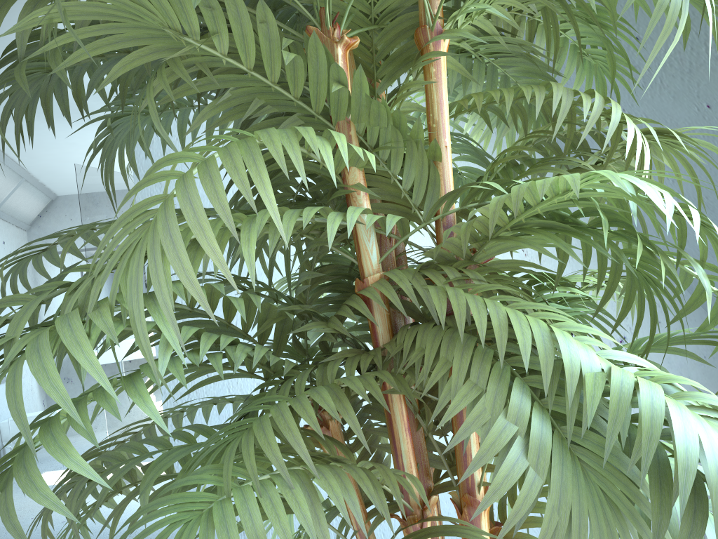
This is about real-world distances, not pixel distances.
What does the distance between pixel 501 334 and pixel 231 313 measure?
28 centimetres

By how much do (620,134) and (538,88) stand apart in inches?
4.3

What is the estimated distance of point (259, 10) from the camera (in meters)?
0.51

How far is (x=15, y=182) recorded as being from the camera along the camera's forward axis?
5.29ft

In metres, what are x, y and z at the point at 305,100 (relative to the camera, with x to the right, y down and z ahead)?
(-0.05, -0.17, 0.64)

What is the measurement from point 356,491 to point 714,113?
1245 millimetres

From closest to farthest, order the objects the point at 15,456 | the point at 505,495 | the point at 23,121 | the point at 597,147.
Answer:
the point at 15,456, the point at 505,495, the point at 23,121, the point at 597,147

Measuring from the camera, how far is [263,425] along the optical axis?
50 cm

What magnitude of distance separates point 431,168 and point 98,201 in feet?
4.20

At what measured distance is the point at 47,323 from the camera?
48 cm

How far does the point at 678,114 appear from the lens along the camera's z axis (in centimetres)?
150

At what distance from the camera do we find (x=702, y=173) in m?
1.59

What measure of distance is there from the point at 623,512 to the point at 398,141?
39 centimetres

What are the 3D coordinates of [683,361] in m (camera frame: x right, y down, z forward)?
(1.04, 0.29, 1.98)

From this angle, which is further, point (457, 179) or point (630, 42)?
point (457, 179)

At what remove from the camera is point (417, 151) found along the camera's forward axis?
0.63 metres

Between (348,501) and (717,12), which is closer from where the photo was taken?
(348,501)

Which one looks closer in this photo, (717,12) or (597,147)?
(717,12)

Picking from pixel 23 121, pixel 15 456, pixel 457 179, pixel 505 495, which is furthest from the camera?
pixel 23 121

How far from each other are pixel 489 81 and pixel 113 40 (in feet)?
1.71

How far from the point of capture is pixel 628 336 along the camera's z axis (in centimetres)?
195

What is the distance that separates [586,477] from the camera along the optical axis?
43 cm

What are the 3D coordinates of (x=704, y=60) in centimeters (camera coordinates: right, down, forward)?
(75, -45, 134)
